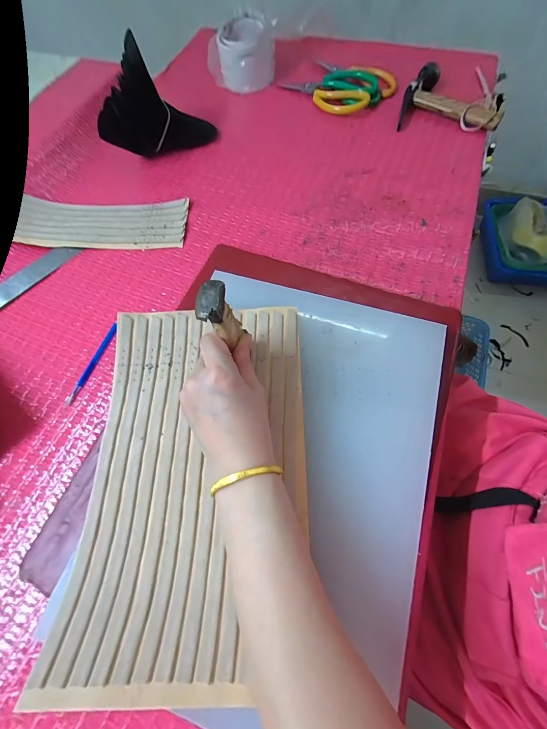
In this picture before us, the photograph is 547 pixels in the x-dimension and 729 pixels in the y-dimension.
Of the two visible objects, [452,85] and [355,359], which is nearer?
[355,359]

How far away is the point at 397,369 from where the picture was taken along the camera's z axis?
0.28m

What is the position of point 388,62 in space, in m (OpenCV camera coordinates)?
(0.231, -0.609, 0.588)

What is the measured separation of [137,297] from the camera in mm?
382

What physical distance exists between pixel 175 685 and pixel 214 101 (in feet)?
2.61

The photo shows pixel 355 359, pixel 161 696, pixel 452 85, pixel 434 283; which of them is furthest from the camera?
pixel 452 85

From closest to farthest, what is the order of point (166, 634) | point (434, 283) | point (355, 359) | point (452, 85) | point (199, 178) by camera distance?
point (166, 634) → point (355, 359) → point (434, 283) → point (199, 178) → point (452, 85)

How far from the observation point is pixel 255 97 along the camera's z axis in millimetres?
541

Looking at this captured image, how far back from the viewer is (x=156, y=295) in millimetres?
382

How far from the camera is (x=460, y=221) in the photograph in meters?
0.40

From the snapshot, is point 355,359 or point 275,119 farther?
point 275,119

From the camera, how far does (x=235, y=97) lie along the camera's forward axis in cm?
54.4

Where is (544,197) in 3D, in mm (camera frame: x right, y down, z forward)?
(1127, -693, 1213)

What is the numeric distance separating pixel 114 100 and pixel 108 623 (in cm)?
58.1

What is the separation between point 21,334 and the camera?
0.37 m

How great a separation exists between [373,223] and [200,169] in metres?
0.28

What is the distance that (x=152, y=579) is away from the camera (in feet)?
0.73

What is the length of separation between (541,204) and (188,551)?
5.728 ft

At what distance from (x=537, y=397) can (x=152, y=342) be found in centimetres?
132.5

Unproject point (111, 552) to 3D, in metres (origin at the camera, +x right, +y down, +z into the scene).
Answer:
(-0.130, 0.150, 0.233)

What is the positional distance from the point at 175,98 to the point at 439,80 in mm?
494

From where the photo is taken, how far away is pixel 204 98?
0.56 meters
